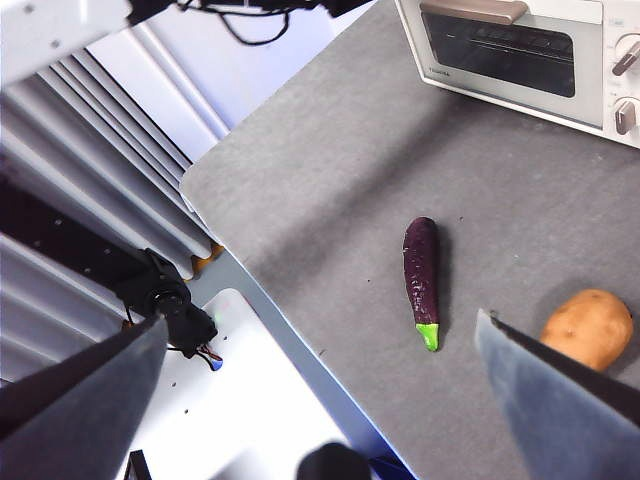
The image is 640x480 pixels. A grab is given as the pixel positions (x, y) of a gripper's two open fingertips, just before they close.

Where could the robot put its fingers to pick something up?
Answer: [[399, 284], [448, 280]]

